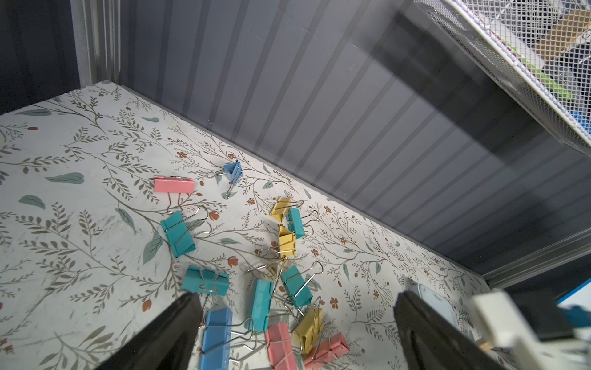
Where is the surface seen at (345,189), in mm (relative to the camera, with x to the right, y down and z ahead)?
(134, 12, 552)

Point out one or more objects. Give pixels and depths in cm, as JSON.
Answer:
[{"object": "binder clips", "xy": [261, 304], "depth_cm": 25.5}]

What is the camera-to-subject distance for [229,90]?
0.426m

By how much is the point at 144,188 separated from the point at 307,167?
13.29 inches

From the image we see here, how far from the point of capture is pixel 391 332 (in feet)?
1.148

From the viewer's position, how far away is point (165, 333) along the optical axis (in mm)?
71

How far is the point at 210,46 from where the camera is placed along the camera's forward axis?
0.383 meters

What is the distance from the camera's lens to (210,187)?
35.0 cm

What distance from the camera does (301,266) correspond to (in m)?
0.343

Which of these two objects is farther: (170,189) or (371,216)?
(371,216)

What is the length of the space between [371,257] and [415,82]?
1.108 ft

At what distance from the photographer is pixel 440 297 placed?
42.9 centimetres

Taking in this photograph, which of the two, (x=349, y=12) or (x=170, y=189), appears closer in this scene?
(x=170, y=189)

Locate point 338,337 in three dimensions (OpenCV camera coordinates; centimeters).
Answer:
(5.3, 17.6, 25.5)

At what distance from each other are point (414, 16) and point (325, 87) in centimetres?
16.8

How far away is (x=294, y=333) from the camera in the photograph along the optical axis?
0.895 feet

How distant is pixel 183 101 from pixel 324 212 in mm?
383

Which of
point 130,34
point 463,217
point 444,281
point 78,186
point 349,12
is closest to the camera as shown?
point 78,186
